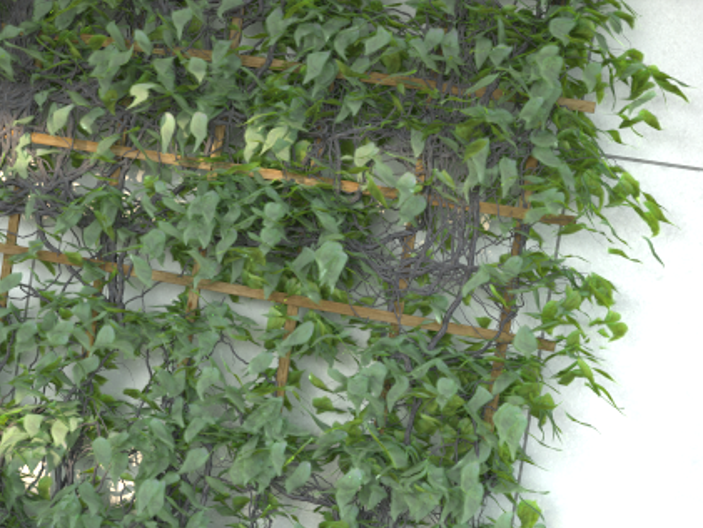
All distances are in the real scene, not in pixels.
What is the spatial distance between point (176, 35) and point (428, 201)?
597 millimetres

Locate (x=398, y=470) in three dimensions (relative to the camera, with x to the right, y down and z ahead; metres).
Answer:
(0.09, 0.38, 2.71)

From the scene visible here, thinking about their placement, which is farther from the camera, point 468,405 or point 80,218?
point 80,218

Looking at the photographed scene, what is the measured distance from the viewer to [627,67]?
2.64 meters

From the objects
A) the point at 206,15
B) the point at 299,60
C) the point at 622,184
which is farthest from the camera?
the point at 206,15

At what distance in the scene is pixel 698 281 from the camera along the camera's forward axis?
274 cm

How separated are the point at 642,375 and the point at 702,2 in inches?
27.4

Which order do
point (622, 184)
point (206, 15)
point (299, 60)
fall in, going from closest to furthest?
point (622, 184) → point (299, 60) → point (206, 15)

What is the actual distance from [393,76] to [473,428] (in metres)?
0.65

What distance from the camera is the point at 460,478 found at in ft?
8.61

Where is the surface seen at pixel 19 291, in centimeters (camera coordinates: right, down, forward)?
(-69, 6, 307)

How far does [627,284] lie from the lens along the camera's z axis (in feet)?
9.08

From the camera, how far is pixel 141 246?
9.02 ft

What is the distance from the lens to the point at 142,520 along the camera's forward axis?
2848 millimetres

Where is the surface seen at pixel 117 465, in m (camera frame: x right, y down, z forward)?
(-0.44, 0.38, 2.75)

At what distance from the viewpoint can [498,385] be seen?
2.67m

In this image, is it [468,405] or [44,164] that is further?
[44,164]

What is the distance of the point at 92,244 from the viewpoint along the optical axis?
283cm

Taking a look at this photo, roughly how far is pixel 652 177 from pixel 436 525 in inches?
29.7

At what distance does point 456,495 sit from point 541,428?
194 millimetres

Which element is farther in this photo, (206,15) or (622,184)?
(206,15)

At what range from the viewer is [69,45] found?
2.89 metres

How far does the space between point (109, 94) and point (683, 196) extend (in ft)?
3.58
